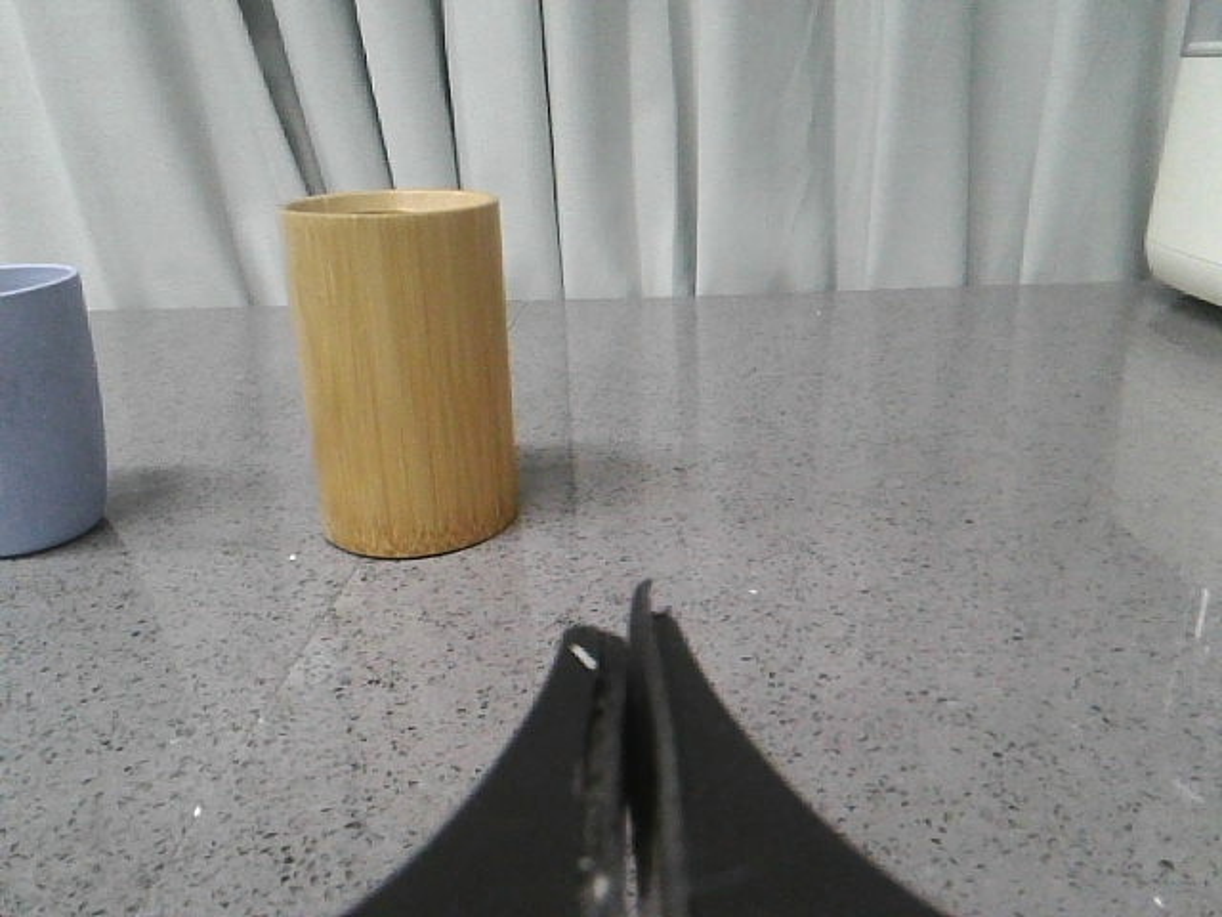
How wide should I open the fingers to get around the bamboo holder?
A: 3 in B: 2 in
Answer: A
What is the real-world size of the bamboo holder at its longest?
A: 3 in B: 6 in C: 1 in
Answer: B
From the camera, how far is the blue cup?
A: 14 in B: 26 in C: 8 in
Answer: A
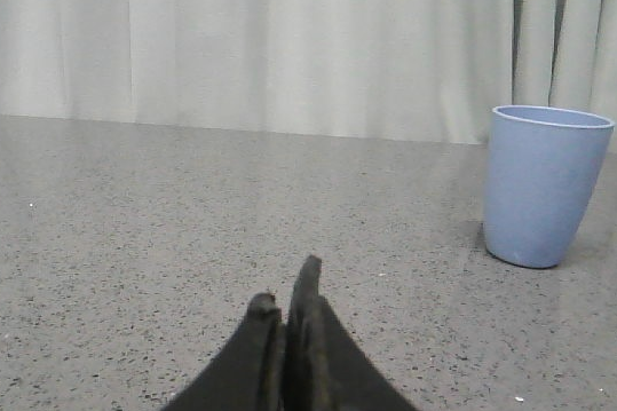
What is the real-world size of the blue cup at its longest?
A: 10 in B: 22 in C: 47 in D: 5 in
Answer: D
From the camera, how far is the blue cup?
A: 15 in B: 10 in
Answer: A
